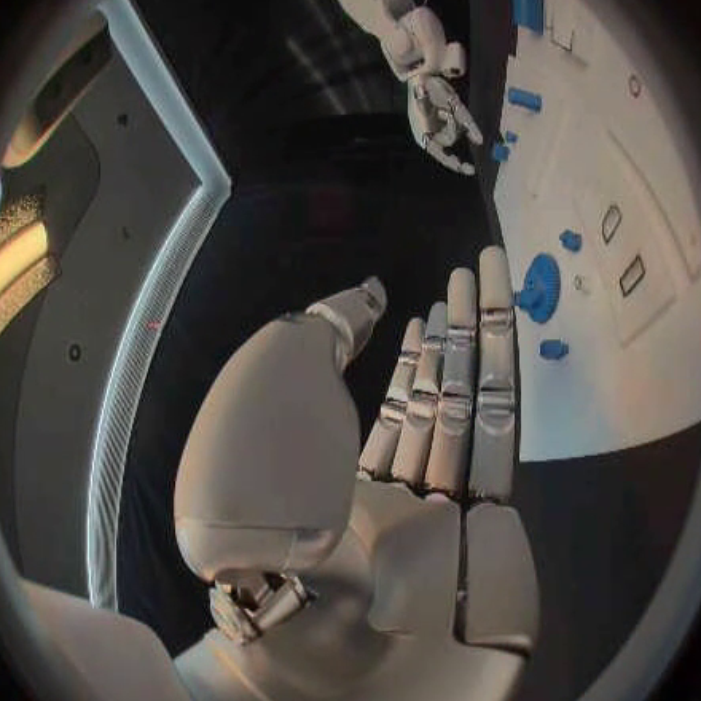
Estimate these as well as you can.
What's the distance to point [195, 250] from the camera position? approximately 1374 millimeters
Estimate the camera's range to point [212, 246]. approximately 1307 millimeters
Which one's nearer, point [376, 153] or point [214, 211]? point [376, 153]
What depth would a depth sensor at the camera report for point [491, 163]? approximately 326 millimeters
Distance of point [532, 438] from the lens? approximately 186 millimeters
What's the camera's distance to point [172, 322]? approximately 1183 millimeters
